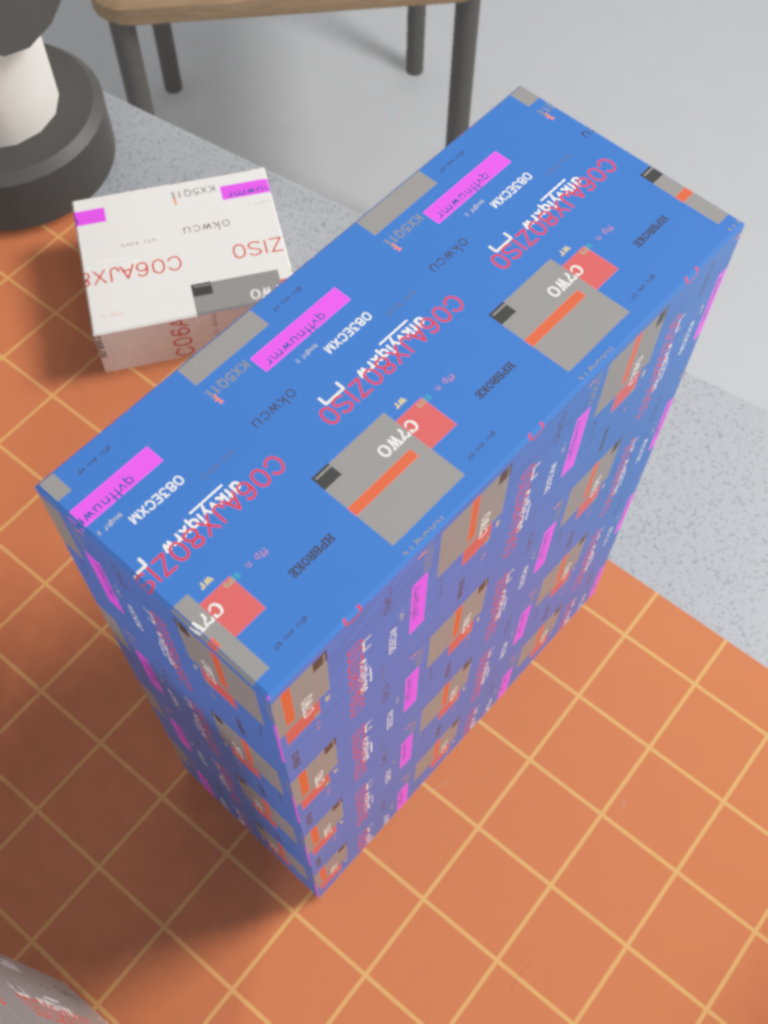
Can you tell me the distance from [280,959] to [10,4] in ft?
1.216

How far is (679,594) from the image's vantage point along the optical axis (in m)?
0.449

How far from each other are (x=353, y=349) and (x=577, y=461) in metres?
0.069

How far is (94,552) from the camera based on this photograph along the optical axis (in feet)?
0.765

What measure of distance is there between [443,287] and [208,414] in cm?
6.0

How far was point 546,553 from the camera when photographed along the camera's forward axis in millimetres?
325

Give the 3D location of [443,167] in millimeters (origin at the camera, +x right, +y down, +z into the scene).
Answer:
(14, -81, 271)

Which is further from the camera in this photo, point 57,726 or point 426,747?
point 57,726

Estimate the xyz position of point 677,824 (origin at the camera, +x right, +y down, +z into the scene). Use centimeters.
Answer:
(10.4, 11.1, 40.6)

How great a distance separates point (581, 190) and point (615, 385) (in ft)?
0.153

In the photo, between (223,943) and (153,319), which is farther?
(153,319)

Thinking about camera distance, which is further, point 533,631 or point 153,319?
point 153,319

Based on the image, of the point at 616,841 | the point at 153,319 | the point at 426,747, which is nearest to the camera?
the point at 426,747

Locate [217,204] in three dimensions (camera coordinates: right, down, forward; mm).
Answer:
(-74, -136, 506)

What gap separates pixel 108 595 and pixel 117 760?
0.575 ft

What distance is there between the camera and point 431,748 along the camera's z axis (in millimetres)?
380

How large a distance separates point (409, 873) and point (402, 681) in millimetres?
141

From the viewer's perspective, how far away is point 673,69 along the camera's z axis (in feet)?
5.967

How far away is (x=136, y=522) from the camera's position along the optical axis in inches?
8.88

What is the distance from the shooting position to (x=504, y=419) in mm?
237

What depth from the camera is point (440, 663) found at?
30.6 cm

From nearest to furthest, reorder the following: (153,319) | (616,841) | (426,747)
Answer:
(426,747) → (616,841) → (153,319)

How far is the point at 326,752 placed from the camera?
0.881ft
